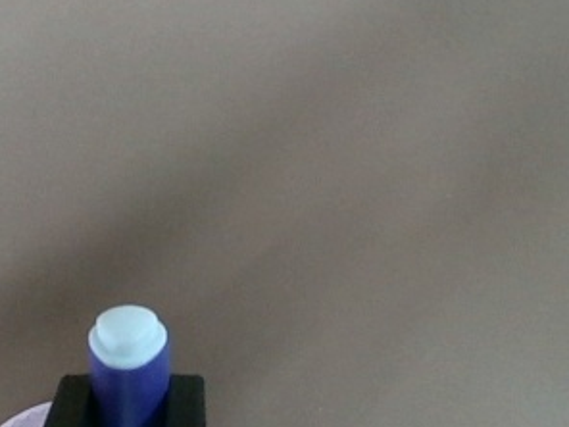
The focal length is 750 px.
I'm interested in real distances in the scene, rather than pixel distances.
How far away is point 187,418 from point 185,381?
1.6 centimetres

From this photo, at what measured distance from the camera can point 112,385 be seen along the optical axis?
14.0 cm

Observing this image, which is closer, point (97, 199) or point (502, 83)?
point (97, 199)

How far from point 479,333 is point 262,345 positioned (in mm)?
123

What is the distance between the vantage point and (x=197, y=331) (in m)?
0.310

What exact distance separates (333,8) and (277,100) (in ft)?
0.169

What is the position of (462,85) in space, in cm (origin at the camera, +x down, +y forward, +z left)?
(-6.4, 37.8, -8.6)

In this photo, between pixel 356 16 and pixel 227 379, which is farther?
pixel 356 16

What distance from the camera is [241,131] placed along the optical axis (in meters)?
0.315

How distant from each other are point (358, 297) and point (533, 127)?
0.136 metres

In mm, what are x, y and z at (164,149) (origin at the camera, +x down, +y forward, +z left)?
(-26, 297, 49)

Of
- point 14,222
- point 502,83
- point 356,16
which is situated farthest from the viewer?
point 502,83

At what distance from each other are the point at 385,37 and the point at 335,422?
0.579 ft

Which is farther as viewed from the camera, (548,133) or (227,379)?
(548,133)

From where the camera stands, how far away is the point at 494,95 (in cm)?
39.0

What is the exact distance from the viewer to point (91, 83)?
0.914ft

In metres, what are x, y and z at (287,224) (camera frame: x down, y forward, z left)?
(0.004, 0.330, 0.000)

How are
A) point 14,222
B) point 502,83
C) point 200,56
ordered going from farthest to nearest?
1. point 502,83
2. point 200,56
3. point 14,222

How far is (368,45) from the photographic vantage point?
13.64 inches

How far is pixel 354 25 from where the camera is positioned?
1.122 ft

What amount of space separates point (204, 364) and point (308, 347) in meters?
0.051

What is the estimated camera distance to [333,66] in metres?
0.337

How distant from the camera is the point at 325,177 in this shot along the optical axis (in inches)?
13.35
